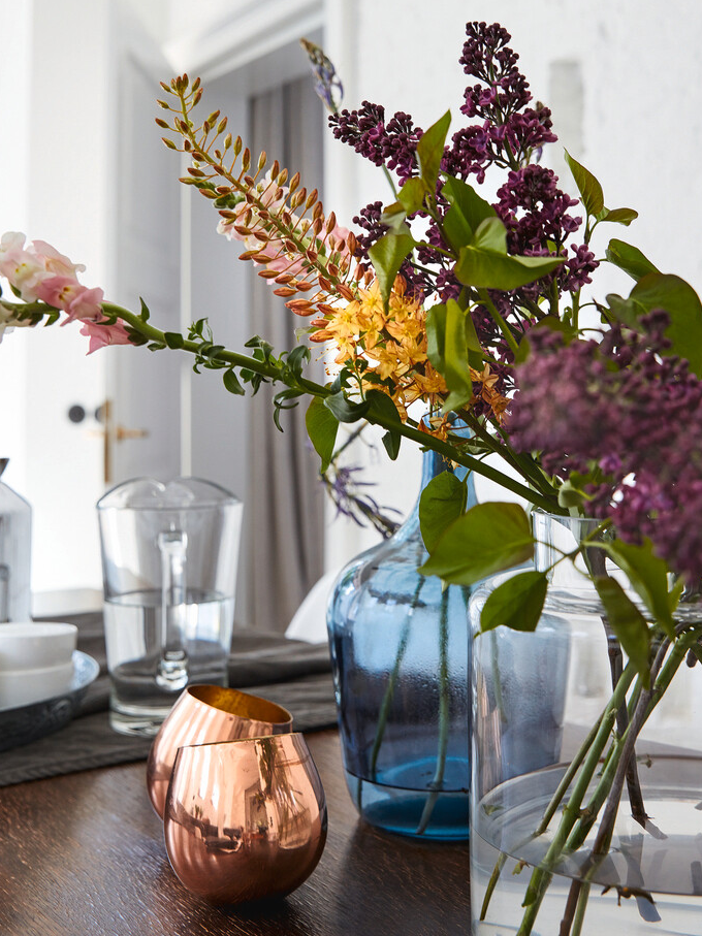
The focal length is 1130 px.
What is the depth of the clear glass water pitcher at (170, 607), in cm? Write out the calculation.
Endpoints: (152, 478), (152, 736)
True size ≈ 21.6 cm
Size in the image = 736 - 478 = 258 px
Distance from the camera = focal length * true size / size in the image = 1130 * 21.6 / 258 = 94.6 cm
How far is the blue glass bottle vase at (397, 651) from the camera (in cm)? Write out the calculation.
Endpoints: (416, 504), (414, 835)
True size ≈ 20.1 cm
Size in the image = sqrt((416 - 414)^2 + (835 - 504)^2) = 331 px
Distance from the camera = focal length * true size / size in the image = 1130 * 20.1 / 331 = 68.6 cm
